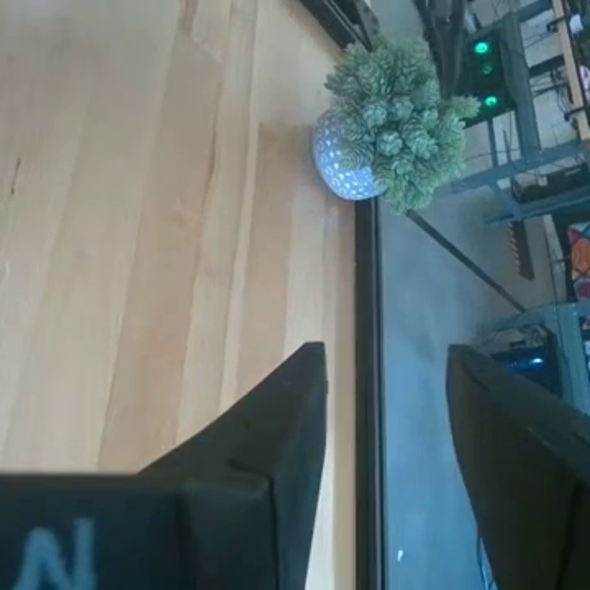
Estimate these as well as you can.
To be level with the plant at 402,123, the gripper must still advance 37.3 centimetres.
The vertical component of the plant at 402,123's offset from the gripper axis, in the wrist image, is 3.1 centimetres up.
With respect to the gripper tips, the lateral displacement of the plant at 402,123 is 4.4 centimetres right.
